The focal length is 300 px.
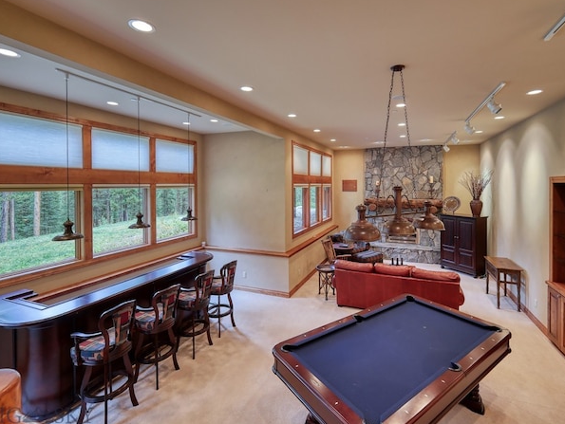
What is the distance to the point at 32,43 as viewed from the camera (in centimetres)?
198

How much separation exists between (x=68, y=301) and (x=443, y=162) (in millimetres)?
9248

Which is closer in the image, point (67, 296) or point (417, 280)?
point (67, 296)

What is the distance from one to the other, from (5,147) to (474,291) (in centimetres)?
810

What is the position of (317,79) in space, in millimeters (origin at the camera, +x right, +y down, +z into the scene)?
(376, -1416, 3176)

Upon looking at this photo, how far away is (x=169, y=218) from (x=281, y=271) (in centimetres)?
246

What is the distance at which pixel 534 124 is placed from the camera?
473cm

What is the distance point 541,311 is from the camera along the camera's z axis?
4453mm

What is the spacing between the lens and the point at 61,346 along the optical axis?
9.75ft

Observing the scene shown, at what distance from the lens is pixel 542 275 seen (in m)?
4.36

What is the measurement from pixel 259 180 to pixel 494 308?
497cm

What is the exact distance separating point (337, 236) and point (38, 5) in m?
7.37

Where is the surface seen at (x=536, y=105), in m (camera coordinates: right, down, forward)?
(3.58, -1.49, 4.18)

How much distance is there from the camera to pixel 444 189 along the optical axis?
8.74m

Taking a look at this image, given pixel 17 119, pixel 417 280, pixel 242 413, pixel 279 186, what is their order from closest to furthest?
pixel 242 413 → pixel 17 119 → pixel 417 280 → pixel 279 186

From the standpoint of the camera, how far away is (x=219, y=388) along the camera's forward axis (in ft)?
10.6

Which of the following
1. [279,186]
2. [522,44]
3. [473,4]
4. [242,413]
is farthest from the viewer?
[279,186]

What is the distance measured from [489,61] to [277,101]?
2.38 metres

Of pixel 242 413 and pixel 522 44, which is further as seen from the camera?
pixel 242 413

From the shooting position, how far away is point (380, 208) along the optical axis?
929cm

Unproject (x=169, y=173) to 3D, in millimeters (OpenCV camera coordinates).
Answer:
(-2182, -751, 5758)

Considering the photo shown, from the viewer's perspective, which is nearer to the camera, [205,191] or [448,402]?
[448,402]

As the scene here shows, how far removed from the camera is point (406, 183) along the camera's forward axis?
9051 mm
